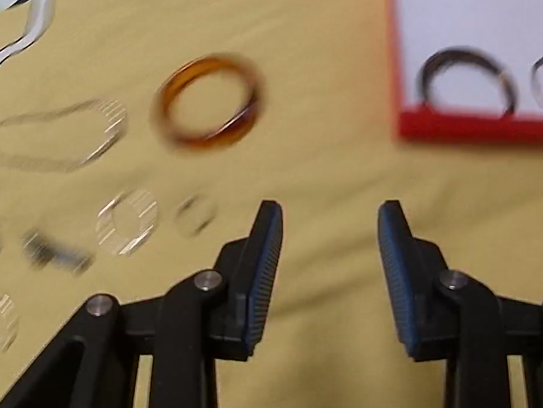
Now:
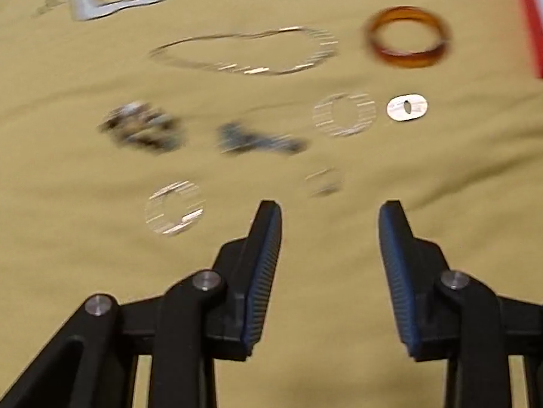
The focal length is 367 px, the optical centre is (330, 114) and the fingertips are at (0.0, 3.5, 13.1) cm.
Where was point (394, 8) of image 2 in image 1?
[200, 58]
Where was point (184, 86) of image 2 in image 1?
out of view
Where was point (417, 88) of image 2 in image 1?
[207, 183]
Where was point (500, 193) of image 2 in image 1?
[309, 335]
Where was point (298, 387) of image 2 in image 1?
out of view
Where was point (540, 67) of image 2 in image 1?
[397, 129]
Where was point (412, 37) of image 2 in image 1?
[213, 102]
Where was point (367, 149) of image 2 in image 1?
[144, 271]
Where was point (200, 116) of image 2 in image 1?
[11, 220]
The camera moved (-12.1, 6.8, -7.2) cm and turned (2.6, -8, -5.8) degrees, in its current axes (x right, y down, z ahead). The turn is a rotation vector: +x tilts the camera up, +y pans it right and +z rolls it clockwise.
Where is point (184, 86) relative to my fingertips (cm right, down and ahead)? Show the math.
Same point in image 1: out of view, so can't triangulate
Depth ≈ 31.8 cm
Right of the camera ≈ -13.4 cm
Down from the camera ≈ -2.6 cm
Offset = (right, down, depth) - fingertips = (-13.4, -2.6, 31.8) - (0.0, 3.5, 13.1) = (-13.4, -6.1, 18.7) cm
Would closing now pinch that exact spot? no
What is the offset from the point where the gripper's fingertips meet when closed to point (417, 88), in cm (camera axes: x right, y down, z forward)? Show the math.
Same point in image 1: (207, 183)
Lens distortion: small
Corrected for the turn = (207, 183) rotated by (-2.6, 8, 5.8) degrees = (254, 188)
Disparity in x = 254 - 417 = -163 px
Pixels from centre = 254 - 330 = -76 px
Depth = (focal length · move right - pixels from centre · move ahead) / disparity = (367 · (-12.1) - (-76) · (-7.2)) / (-163) = (-4440.7 - 547.2) / (-163) = -4987.9 / (-163) = 30.6 cm
Right of the camera ≈ 7.4 cm
Down from the camera ≈ -2.3 cm
Offset = (right, down, depth) - fingertips = (7.4, -2.3, 30.6) - (0.0, 3.5, 13.1) = (7.4, -5.8, 17.5) cm
Would closing now pinch that exact spot? no
